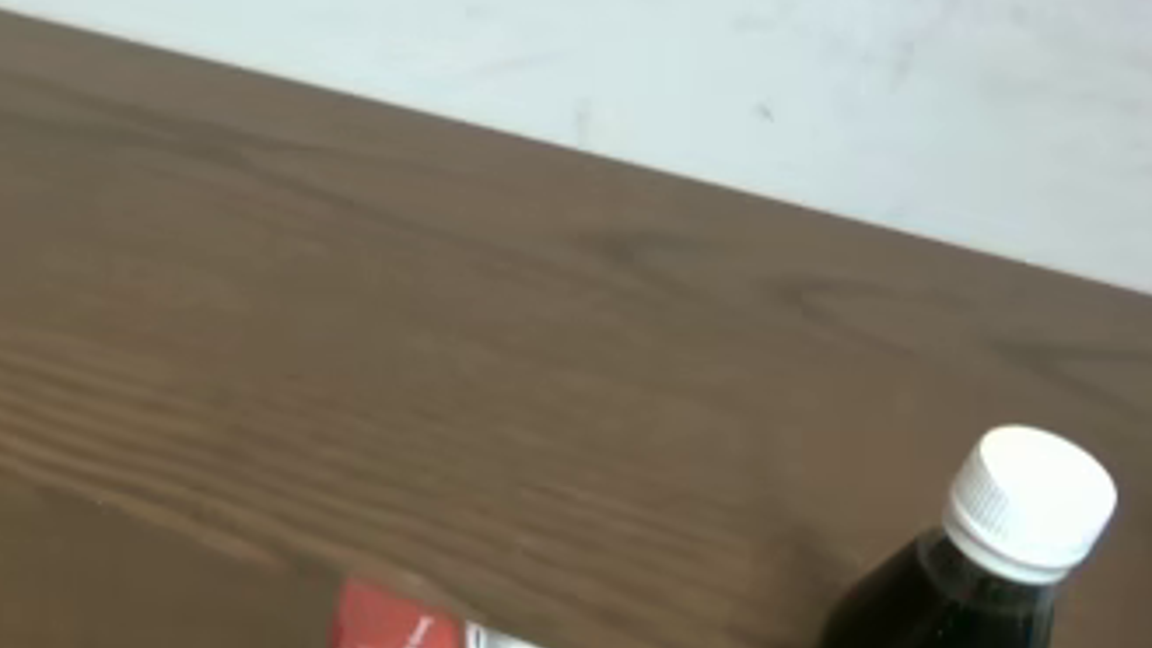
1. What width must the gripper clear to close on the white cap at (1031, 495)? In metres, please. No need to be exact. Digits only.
0.03
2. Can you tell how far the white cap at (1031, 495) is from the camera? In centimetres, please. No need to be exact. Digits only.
23
